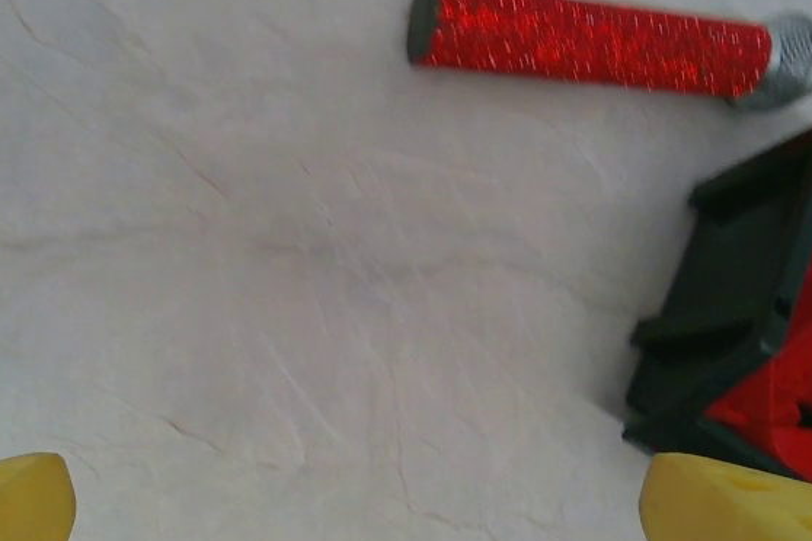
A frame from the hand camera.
Centering the tool tip on the red cylinder seen at (594, 41) calls for a sideways translation of 115 millimeters to the right.
Laterally, the black bin seen at (732, 314) lies away from the gripper tips by 146 millimeters to the right.
The approach-axis offset between the TCP and the black bin seen at (732, 314) is 121 millimeters.
Along the tool axis, the red cylinder seen at (594, 41) sits beyond the tool tip by 223 millimeters.
The vertical component of the red cylinder seen at (594, 41)'s offset from the gripper axis, in the wrist image, is 53 millimeters up.
